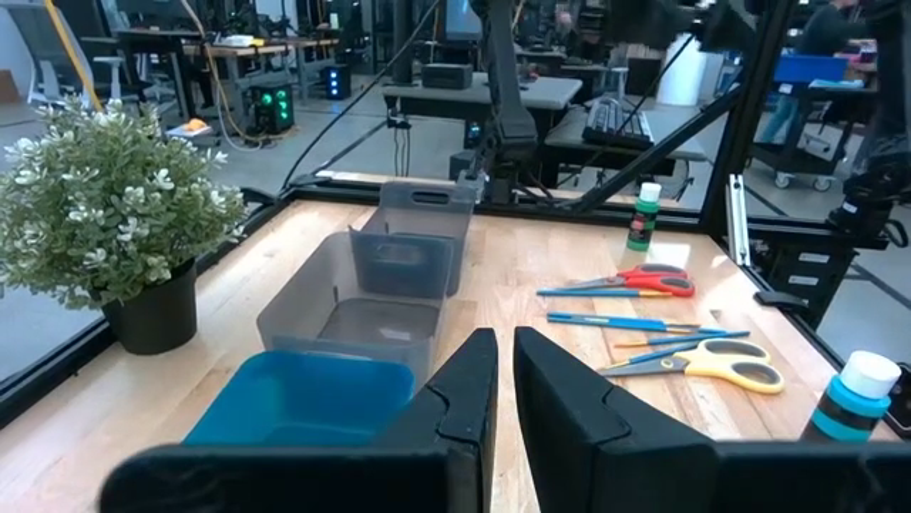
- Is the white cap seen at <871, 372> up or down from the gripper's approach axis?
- Down
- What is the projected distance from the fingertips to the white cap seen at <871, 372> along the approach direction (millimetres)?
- Around 171 mm
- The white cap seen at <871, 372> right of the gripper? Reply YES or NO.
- YES
